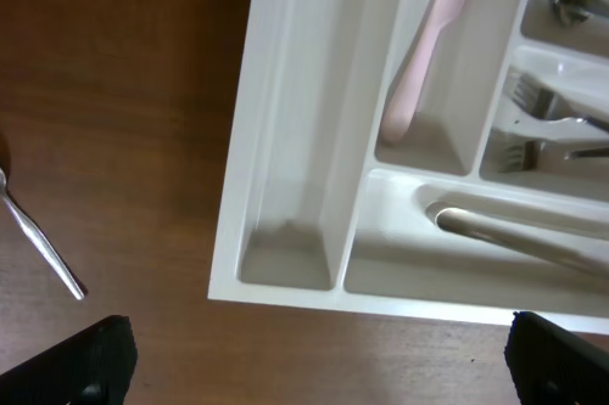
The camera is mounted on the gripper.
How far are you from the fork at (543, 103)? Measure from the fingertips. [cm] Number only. 31.7
